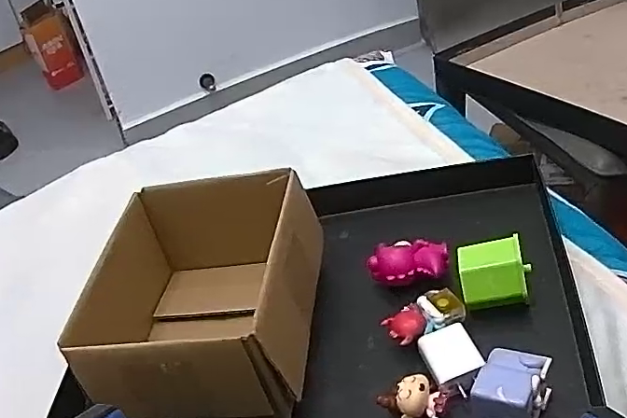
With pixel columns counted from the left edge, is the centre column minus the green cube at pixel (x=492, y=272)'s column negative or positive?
negative
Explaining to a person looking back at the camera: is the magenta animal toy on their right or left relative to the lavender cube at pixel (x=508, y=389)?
right
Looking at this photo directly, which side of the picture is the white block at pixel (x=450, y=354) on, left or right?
right
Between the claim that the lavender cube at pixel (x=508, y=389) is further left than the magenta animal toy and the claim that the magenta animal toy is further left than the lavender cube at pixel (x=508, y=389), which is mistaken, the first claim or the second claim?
the first claim
